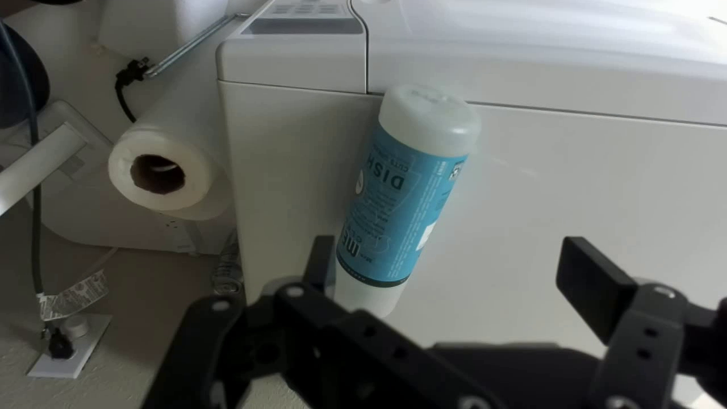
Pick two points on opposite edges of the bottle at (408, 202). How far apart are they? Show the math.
Physical span ≈ 5.9 cm
Edge pixels: (356, 185), (440, 213)
Span in the image = √((440 - 356)² + (213 - 185)²) = 89 px
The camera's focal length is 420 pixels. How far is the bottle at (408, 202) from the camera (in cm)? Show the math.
Distance from the camera = focal length · physical span / span in the image = 420 · 5.9 / 89 = 27.8 cm
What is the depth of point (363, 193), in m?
0.27
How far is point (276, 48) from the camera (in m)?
0.27
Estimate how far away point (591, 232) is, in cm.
33.8
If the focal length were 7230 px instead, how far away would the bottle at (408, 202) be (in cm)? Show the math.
Distance from the camera = focal length · physical span / span in the image = 7230 · 5.9 / 89 = 479.3 cm
